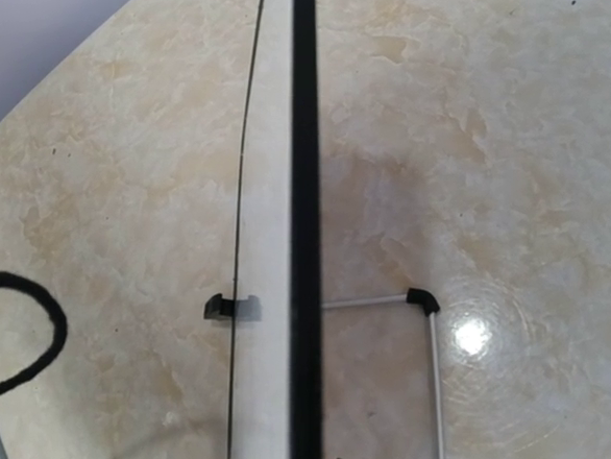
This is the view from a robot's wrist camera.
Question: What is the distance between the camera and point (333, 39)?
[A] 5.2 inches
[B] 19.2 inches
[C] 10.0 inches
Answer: [B] 19.2 inches

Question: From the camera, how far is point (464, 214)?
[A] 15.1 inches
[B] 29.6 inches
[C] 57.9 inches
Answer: [A] 15.1 inches

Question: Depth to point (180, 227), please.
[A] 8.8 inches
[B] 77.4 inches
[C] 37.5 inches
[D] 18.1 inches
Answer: [D] 18.1 inches

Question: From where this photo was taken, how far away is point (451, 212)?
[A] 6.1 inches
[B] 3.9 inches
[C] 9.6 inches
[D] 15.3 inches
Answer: [D] 15.3 inches

